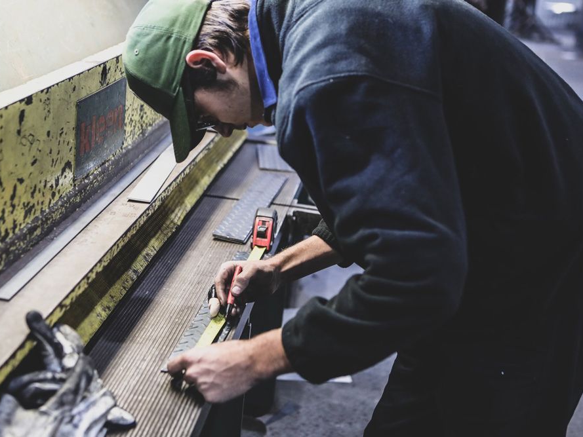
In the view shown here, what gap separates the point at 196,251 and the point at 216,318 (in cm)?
37

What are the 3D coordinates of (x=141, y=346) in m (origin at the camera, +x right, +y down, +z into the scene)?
(-0.32, 0.28, 1.27)

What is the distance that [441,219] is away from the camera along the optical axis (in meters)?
0.83

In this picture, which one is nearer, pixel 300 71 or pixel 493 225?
pixel 300 71

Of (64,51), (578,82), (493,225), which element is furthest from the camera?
(578,82)

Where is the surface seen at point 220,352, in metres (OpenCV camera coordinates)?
(-0.13, 0.24, 1.04)

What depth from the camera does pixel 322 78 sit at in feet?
2.70

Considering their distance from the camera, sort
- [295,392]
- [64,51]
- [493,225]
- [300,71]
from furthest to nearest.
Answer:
[295,392], [64,51], [493,225], [300,71]

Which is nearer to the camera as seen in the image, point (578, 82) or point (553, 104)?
point (553, 104)

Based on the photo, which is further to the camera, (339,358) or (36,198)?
(36,198)

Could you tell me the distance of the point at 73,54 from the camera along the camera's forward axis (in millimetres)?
1527

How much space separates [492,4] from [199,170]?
3.35 m

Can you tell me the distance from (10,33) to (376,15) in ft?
3.01

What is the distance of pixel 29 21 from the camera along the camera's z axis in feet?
4.64

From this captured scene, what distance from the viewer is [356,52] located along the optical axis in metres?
0.83

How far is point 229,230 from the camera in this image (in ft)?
5.77

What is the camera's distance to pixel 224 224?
5.89 ft

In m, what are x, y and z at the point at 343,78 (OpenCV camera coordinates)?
(0.07, -0.20, 0.82)

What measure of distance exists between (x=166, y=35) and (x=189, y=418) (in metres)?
0.71

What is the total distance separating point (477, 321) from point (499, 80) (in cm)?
47

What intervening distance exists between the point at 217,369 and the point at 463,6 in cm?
75

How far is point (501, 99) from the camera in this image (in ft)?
3.06

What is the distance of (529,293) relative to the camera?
1.10 meters
